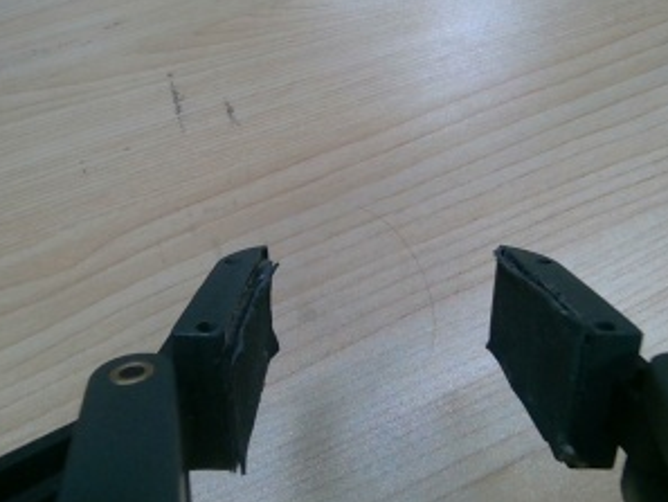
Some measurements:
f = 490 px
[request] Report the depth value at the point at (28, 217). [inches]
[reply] 7.4
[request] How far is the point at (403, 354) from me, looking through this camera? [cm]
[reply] 14.4
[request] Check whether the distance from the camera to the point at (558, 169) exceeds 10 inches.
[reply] no
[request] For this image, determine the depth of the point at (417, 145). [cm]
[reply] 18.7
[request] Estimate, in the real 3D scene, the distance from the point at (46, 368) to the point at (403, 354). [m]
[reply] 0.112
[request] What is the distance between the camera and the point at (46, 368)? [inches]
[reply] 6.0
